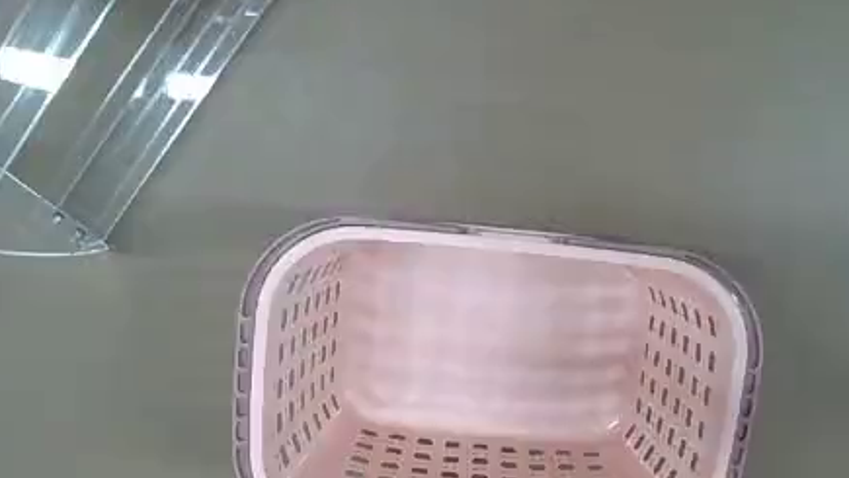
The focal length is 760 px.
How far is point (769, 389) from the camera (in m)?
0.622
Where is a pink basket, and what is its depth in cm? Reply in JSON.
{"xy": [463, 391], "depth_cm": 61.2}
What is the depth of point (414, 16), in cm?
55.7
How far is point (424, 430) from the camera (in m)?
0.612
